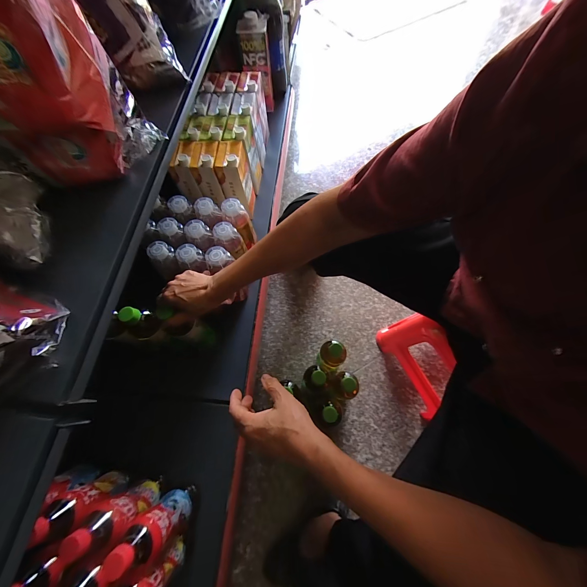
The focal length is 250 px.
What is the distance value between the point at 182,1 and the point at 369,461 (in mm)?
1051

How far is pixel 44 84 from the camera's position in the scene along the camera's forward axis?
0.725 ft

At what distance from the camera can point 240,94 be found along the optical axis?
75.0 cm

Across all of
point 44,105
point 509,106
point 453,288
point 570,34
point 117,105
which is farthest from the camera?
point 453,288

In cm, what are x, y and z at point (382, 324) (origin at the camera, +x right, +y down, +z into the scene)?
(28.9, 10.2, 81.4)

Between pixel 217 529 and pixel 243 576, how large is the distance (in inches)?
4.67

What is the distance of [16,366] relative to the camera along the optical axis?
21.1 cm

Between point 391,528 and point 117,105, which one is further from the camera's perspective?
point 117,105

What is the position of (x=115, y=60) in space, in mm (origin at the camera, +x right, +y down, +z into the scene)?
(-242, -317, 340)

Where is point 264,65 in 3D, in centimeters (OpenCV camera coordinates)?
(-10.5, -83.1, 90.9)

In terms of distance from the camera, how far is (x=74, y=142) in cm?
26.2

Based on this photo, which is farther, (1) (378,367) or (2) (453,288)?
(1) (378,367)

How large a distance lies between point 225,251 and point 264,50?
0.817 m

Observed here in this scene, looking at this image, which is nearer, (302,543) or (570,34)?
(570,34)

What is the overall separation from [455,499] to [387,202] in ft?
1.027

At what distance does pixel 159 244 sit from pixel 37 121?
338 mm

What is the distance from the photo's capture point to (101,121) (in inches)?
10.42

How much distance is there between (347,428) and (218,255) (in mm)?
579

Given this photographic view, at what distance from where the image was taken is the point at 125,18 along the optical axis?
1.067 ft

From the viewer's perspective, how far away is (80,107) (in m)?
0.246

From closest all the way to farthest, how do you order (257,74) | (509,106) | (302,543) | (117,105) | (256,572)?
1. (509,106)
2. (117,105)
3. (302,543)
4. (256,572)
5. (257,74)

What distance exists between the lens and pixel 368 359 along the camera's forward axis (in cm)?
77.1

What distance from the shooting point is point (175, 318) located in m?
0.459
